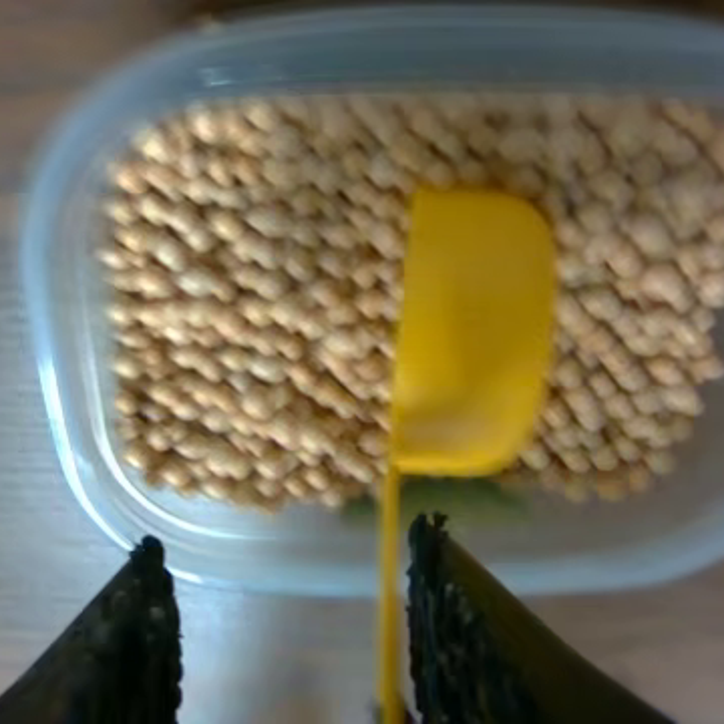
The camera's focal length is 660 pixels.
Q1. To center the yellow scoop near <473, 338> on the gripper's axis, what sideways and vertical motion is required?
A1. Right: 4.0 cm, up: 2.1 cm

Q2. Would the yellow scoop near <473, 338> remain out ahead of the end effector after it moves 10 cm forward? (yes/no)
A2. No

